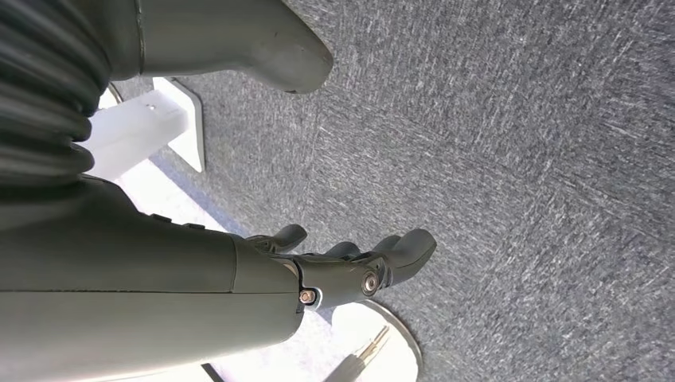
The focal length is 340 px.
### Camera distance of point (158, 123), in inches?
Somewhere near 46.4 inches.

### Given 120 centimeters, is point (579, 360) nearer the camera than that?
yes

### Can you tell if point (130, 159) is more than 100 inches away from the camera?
no

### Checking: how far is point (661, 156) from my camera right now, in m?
The camera is 0.500 meters from point (661, 156).

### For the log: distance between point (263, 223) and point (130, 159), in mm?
About 494 millimeters apart.

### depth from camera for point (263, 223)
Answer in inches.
Depth: 51.4 inches.

